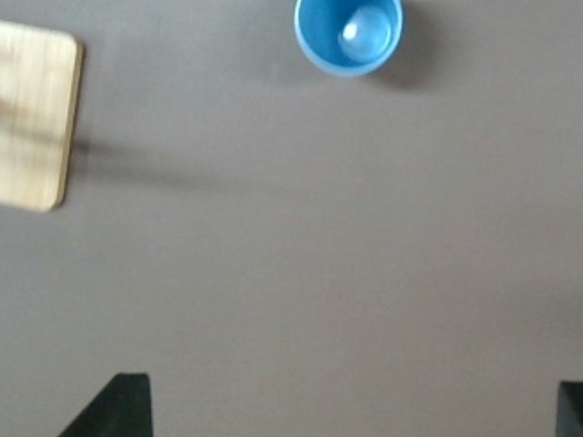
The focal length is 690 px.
The distance between the lens and the spot at pixel x=160, y=423 is 68 centimeters.
The range from the camera to the spot at pixel x=402, y=409 is 63 centimeters.
distance from the spot at pixel x=191, y=63 to the spot at pixel x=205, y=237 is roughly 16 centimeters
